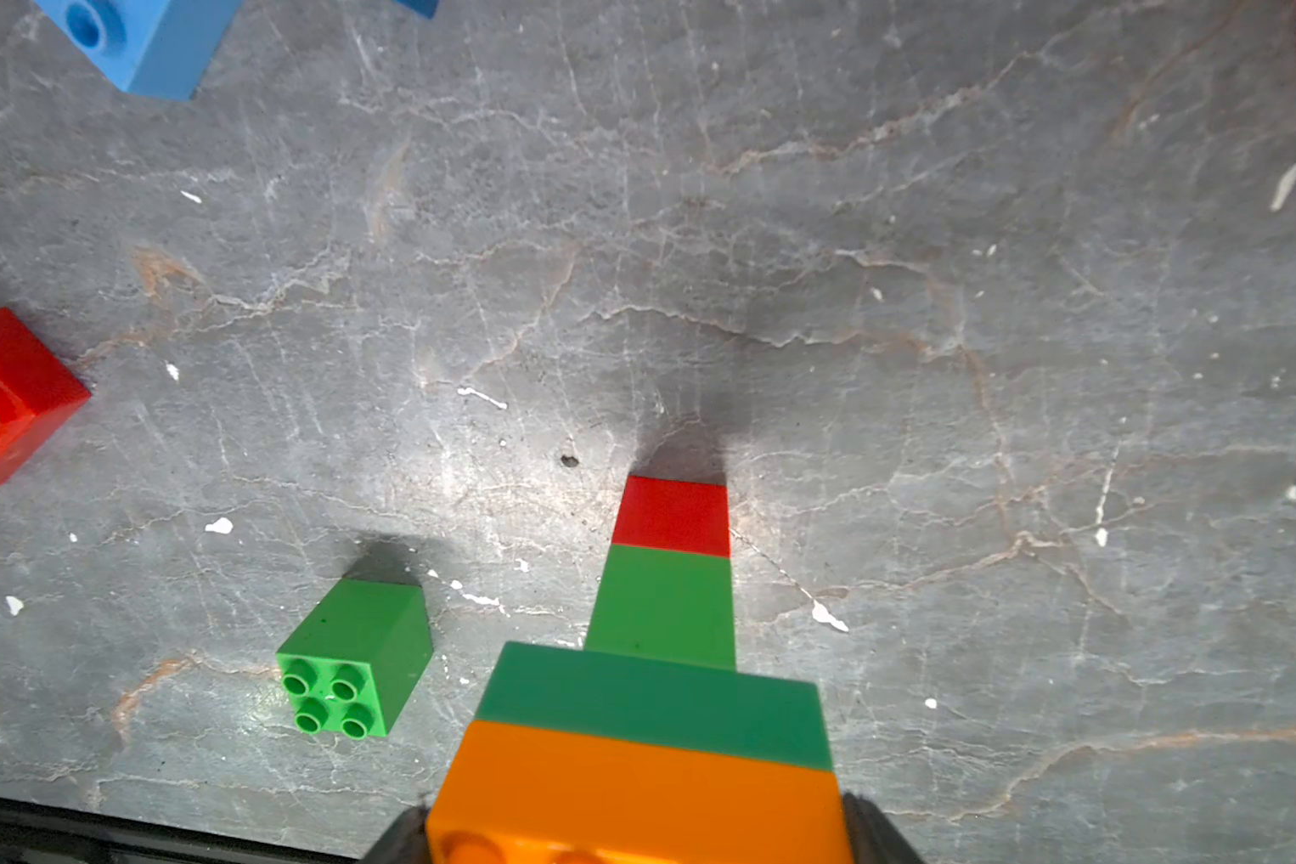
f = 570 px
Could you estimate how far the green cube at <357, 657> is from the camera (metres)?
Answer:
0.181 m
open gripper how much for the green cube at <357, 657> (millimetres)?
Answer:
49 mm
